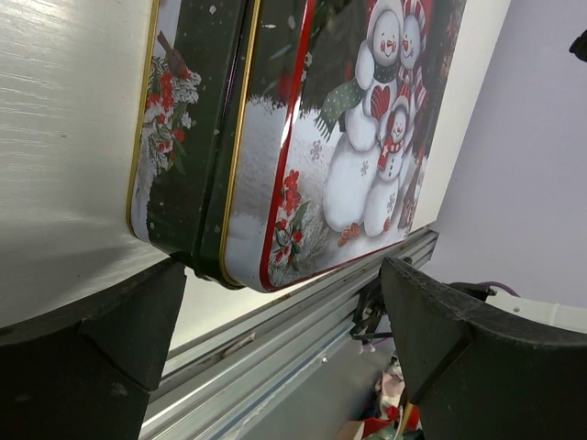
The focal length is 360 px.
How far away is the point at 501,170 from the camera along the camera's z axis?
27.43 inches

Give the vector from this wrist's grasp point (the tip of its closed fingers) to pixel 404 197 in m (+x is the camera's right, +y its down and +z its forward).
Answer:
(0.071, -0.033, 0.066)

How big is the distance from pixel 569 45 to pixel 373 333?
0.598 meters

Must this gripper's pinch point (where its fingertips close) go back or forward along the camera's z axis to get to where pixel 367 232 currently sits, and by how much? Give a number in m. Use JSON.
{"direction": "forward", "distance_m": 0.031}

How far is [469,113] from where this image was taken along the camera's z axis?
658 millimetres

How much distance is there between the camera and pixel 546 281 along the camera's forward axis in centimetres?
68.6

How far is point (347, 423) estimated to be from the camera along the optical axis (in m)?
0.643

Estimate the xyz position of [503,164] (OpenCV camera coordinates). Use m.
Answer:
(0.404, -0.118, 0.692)

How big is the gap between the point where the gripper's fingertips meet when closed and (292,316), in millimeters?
173

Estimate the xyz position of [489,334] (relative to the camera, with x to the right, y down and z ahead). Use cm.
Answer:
(3.8, 2.1, 7.0)

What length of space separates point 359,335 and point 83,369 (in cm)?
43.9

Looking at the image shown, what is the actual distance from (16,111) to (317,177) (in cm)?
9.2

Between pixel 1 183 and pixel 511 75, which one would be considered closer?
pixel 1 183

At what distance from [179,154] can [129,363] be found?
0.225 ft

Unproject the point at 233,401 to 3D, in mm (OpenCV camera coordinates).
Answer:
(-48, 134, 272)

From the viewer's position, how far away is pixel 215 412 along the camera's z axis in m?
0.256

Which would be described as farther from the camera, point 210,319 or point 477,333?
point 210,319

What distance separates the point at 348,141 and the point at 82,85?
0.093 m

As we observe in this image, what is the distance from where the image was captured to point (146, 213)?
13.7cm

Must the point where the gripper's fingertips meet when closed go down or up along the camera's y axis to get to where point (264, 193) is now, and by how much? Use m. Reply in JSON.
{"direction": "up", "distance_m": 0.026}

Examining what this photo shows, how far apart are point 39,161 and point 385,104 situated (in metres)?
0.132

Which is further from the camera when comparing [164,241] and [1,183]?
[164,241]

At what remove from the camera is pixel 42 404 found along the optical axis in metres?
0.067

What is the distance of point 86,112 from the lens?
116 mm

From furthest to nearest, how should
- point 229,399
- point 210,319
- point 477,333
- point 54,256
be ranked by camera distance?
point 229,399 > point 210,319 > point 54,256 > point 477,333

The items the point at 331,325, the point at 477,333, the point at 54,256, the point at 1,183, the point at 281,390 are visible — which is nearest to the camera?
the point at 477,333

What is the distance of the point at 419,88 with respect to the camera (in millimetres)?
187
